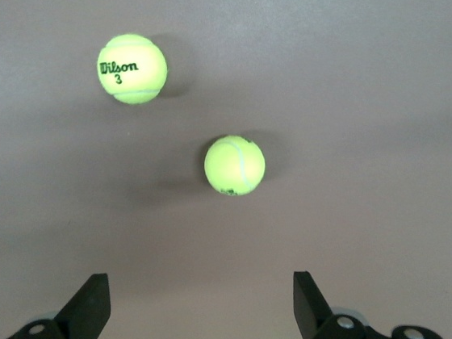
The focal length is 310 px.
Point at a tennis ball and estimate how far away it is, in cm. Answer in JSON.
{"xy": [131, 64], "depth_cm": 28.9}
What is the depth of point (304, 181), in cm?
39.6
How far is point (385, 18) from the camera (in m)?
0.332
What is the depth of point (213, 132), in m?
0.375
